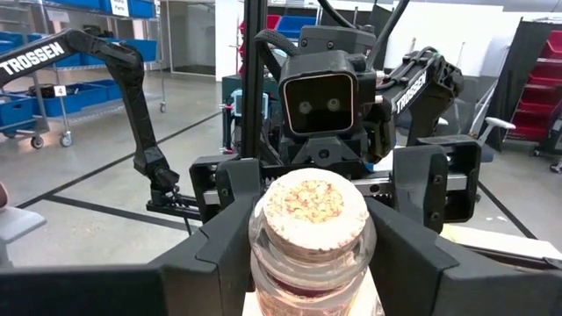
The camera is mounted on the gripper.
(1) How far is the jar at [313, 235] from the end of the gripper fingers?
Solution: I'd put it at 3.3 centimetres.
